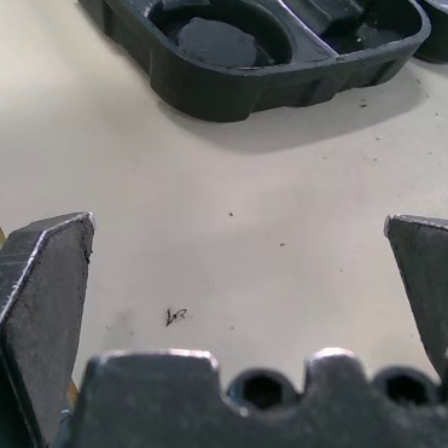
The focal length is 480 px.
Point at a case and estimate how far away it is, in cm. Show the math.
Location: (228, 35)
Opposite edges: (99, 24), (429, 24)
Size in pixels = 429 - 99 = 330 px
Physical size ≈ 14.0 cm
Distance from the camera = focal length * physical size / size in pixels = 480 * 14.0 / 330 = 20.4 cm
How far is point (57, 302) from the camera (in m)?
0.08
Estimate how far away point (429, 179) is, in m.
0.19
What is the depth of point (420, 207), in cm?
18.1
